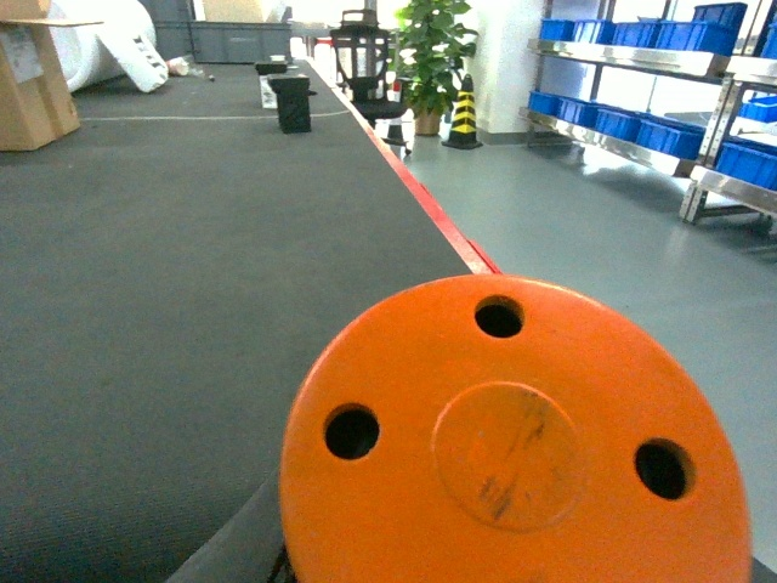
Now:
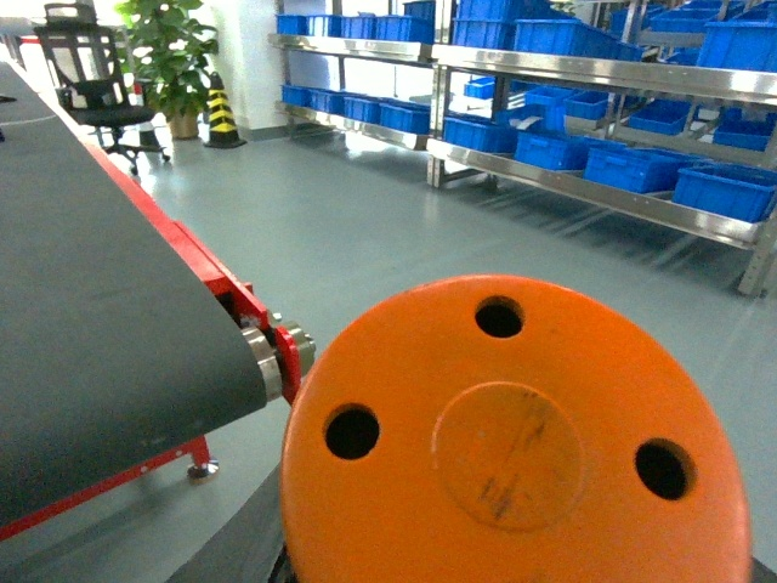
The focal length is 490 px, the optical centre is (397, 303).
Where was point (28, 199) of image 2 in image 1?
[332, 193]
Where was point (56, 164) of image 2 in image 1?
[352, 159]
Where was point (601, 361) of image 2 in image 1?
moved
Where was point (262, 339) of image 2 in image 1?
hidden
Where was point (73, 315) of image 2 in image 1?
hidden
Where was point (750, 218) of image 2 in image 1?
out of view
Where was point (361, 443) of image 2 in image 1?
on the gripper
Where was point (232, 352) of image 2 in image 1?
hidden
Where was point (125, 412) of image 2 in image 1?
hidden
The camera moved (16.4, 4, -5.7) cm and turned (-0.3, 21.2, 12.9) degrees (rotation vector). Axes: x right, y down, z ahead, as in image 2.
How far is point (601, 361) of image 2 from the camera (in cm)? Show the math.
In image 1: it moved, so can't triangulate
Estimated depth ≈ 7.8 cm
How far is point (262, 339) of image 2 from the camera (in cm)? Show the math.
In image 1: hidden, so can't triangulate
Estimated depth ≈ 51.3 cm
